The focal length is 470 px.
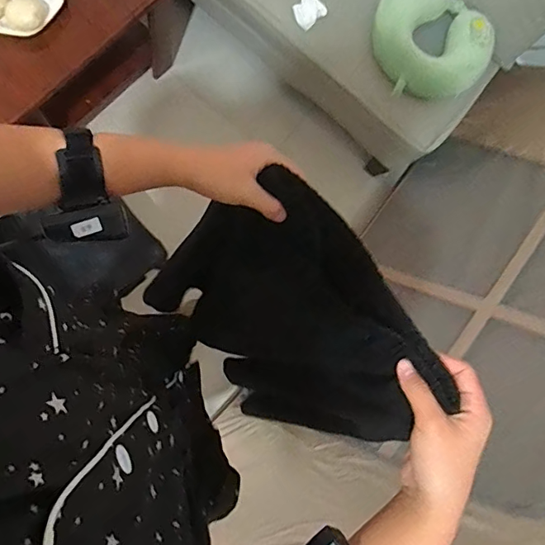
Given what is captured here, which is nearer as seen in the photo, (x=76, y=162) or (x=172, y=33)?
(x=76, y=162)

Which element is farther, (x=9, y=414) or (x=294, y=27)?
(x=294, y=27)

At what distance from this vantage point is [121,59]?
1274 mm

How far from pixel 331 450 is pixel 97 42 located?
102.1 centimetres

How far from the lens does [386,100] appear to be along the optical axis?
117.8 centimetres

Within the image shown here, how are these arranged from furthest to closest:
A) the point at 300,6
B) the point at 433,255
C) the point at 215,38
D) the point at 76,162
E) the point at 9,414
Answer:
the point at 215,38 → the point at 433,255 → the point at 300,6 → the point at 76,162 → the point at 9,414

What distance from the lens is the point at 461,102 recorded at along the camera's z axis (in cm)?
116.9

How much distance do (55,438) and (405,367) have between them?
0.296 m

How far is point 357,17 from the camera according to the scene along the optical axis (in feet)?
4.292

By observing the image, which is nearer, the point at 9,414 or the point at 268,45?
the point at 9,414

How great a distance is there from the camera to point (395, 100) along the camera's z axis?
1171 mm

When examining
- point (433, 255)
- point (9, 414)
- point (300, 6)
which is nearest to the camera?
point (9, 414)

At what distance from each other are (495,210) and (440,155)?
26.4cm

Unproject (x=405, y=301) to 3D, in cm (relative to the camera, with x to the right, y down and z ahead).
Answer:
(30.9, 6.7, 112.2)

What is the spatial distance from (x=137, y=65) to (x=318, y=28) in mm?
528

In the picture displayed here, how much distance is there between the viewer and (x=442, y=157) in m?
1.373

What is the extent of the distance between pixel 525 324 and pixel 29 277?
3.215ft

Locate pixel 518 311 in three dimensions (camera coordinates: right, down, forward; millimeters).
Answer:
(513, 80, 1016)

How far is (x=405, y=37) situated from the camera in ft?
3.610

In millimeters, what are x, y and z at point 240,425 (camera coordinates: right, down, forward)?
(-81, 383, 1206)

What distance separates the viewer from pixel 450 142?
137.0cm

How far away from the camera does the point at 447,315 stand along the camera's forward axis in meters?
1.069

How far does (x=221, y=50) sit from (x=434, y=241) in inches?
32.69
